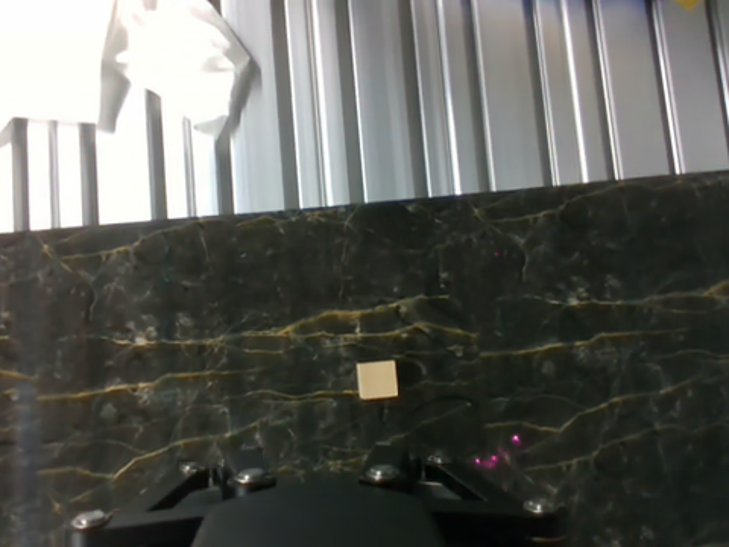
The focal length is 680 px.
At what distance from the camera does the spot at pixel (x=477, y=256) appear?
16.4 in
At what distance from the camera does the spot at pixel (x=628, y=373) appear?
16.4 in
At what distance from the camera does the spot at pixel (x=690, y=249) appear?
16.9 in
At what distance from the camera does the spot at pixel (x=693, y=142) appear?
17.3 in
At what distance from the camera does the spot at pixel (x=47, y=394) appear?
15.1 in
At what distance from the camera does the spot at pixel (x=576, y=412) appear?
16.2 in
